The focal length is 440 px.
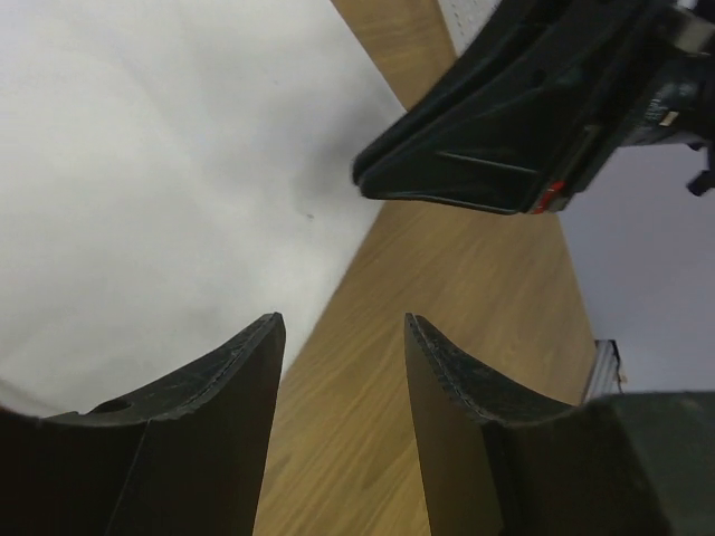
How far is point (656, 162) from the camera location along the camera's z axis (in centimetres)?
59.3

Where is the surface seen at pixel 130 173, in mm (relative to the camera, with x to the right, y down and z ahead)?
(-108, -47, 202)

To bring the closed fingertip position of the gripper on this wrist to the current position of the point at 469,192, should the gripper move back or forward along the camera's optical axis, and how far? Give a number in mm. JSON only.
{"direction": "forward", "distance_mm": 59}

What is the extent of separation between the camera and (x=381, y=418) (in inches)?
12.66

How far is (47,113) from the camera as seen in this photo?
185mm

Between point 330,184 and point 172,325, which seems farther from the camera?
point 330,184

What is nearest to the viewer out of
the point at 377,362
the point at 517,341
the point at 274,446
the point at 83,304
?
the point at 83,304

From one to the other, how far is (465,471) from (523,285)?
0.507 metres

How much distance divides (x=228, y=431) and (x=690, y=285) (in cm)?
76.7

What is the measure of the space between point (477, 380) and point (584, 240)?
27.45 inches

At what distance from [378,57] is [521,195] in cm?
22.8

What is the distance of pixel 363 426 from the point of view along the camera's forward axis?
1.007 ft

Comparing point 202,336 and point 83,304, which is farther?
point 202,336

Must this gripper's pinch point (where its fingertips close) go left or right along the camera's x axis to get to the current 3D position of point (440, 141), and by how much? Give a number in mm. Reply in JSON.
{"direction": "right", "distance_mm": 40}

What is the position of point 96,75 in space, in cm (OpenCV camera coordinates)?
(-12.3, -9.3, 20.2)

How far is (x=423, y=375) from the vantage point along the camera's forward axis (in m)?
0.106

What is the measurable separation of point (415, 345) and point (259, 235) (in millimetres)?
150

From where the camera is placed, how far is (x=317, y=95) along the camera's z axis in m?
0.302

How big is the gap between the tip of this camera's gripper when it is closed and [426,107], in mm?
100

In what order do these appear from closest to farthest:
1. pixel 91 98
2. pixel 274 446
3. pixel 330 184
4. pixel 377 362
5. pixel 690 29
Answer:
pixel 690 29 < pixel 91 98 < pixel 274 446 < pixel 330 184 < pixel 377 362

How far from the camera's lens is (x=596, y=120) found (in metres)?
0.184

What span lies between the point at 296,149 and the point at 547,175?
0.154 metres

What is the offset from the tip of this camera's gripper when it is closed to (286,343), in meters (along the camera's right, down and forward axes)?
(-0.038, 0.024, 0.108)

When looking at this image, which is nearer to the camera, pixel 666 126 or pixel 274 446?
pixel 666 126

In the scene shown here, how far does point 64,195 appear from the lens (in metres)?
0.181

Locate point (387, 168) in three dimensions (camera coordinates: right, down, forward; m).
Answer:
(0.011, -0.045, 0.187)

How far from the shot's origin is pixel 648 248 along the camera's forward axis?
0.652 metres
